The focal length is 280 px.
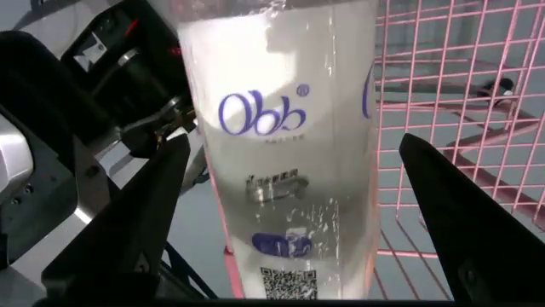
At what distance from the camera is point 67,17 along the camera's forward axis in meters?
0.586

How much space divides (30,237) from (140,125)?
1.689 feet

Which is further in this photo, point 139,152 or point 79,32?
point 139,152

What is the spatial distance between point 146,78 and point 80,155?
0.458 meters

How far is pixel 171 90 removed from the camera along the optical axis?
735mm

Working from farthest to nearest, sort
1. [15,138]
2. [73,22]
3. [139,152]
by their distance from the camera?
[139,152] → [73,22] → [15,138]

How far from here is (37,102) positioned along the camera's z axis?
1.024ft

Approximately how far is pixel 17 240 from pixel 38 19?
19.98 inches

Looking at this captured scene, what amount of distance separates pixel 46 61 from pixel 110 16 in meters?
0.318

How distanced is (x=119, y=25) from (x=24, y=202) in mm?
473

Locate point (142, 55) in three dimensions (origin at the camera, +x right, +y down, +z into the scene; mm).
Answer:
(-307, -242, 673)

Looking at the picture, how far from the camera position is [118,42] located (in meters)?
0.640

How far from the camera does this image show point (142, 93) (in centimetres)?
73.1

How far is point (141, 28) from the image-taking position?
2.066 feet

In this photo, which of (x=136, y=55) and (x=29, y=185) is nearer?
(x=29, y=185)

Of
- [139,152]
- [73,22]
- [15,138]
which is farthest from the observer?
[139,152]

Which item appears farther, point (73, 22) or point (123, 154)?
point (123, 154)

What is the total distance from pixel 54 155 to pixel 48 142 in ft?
0.051

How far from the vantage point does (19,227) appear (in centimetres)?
30.7

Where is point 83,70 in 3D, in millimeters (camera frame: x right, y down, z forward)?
(-458, -212, 686)

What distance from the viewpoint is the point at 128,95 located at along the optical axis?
28.61 inches

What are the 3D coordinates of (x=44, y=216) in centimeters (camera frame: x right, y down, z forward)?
(-24.2, 6.5, 30.0)

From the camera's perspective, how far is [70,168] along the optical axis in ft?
0.964
